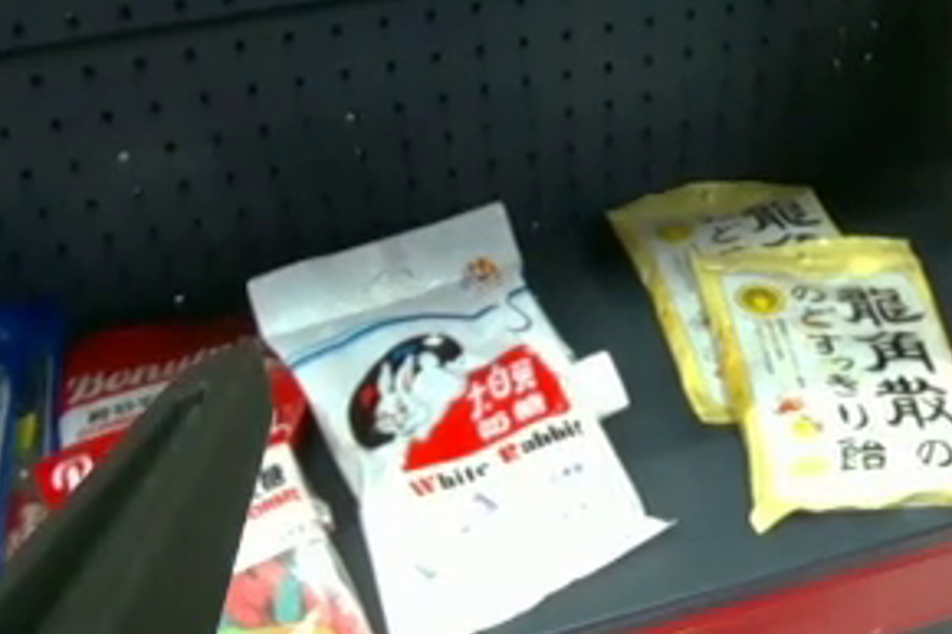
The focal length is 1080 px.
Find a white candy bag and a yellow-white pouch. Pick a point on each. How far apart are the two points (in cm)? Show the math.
White candy bag: pixel (405, 330), depth ≈ 54.2 cm
Yellow-white pouch: pixel (858, 415), depth ≈ 53.7 cm
Difference across the image ≈ 23.2 cm
Depth difference = 54.2 − 53.7 = 0.5 cm
Total distance = √(difference across the image² + depth difference²) = √(23.2² + 0.5²) = 23.2 cm
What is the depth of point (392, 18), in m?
0.555
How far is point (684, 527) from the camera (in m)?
0.520
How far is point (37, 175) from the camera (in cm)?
55.2
